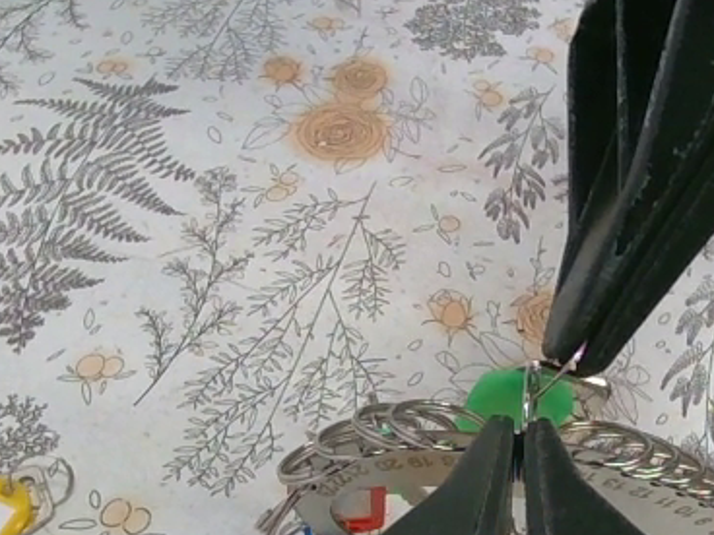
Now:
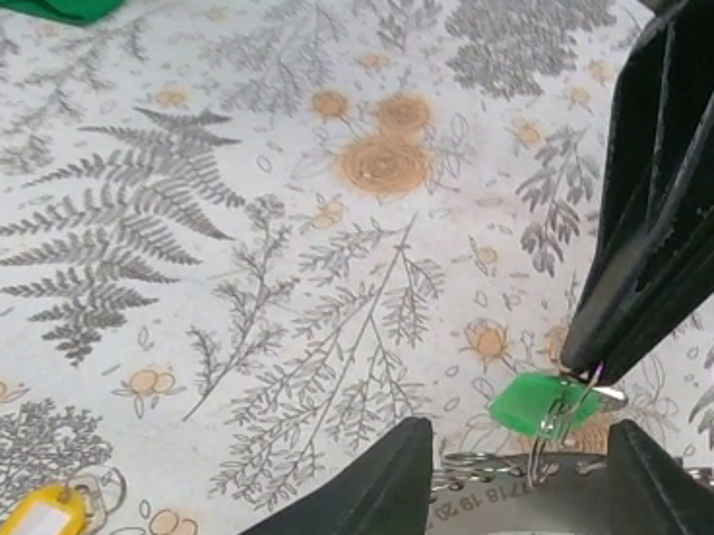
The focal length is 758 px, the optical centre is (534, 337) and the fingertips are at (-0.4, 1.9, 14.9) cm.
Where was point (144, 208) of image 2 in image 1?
[87, 184]
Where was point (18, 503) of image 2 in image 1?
out of view
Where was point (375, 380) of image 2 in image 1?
[335, 357]
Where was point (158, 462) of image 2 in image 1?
[108, 450]
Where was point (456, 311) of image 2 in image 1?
[419, 282]
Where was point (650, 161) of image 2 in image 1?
[616, 116]
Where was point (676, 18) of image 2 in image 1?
out of view
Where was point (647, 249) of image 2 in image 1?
[622, 205]
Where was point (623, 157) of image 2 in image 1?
[585, 125]
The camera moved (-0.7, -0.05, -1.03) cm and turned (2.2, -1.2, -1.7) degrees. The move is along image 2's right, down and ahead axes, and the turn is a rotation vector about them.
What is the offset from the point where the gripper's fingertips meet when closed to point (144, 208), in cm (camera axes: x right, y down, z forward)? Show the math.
Match in image 1: (87, 184)
Lens distortion: small
Without the rotation = (87, 184) rotated by (-2.2, 1.2, 1.7) degrees = (115, 203)
Parallax in x = 115 - 144 = -29 px
Pixels from centre = 115 - 534 = -419 px
Depth = (focal length · move right - pixels from centre · move ahead) / parallax = (758 · (-0.7) - (-419) · (-1.03)) / (-29) = (-530.6 - 431.57) / (-29) = -962.17 / (-29) = 33.2 cm
Right of the camera ≈ -17.3 cm
Down from the camera ≈ -5.7 cm
From the fingertips = (right, down, depth) - fingertips = (-17.3, -5.7, 33.2) - (-0.4, 1.9, 14.9) = (-16.9, -7.6, 18.3) cm
Would the fingertips close on that exact spot? no
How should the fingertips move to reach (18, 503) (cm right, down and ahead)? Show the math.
Match in image 1: out of view, so can't triangulate
Estimated depth ≈ 25.2 cm
Right of the camera ≈ -17.4 cm
Down from the camera ≈ 5.6 cm
From the fingertips = (right, down, depth) - fingertips = (-17.4, 5.6, 25.2) - (-0.4, 1.9, 14.9) = (-17.0, 3.7, 10.3) cm
Would the fingertips close on that exact spot? no
